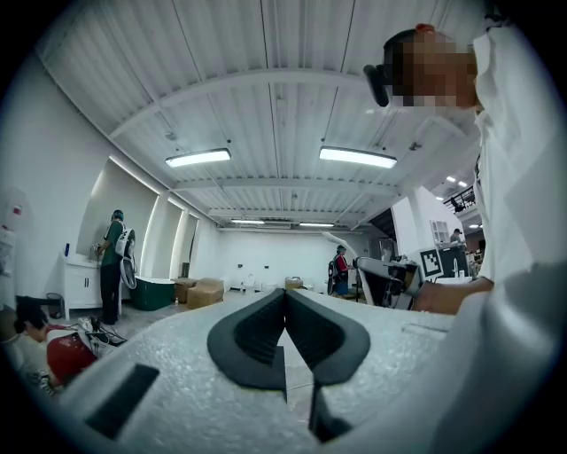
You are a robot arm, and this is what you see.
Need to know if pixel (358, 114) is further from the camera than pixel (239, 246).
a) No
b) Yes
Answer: a
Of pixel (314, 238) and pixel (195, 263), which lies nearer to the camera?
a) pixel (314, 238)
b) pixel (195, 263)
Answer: b
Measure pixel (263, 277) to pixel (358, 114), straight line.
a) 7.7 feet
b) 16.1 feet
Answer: b
